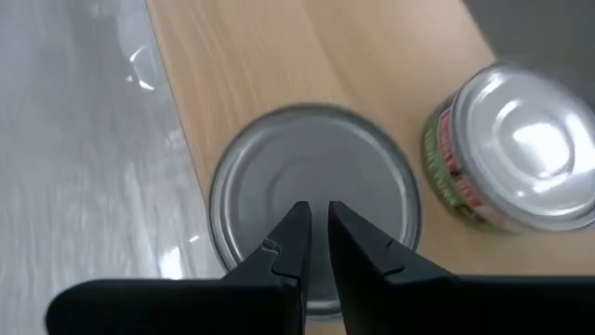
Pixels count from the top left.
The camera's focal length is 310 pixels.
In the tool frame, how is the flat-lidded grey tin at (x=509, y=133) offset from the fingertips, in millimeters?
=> 83 mm right, 23 mm up, 34 mm forward
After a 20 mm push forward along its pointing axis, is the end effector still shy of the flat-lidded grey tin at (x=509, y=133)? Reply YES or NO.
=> YES
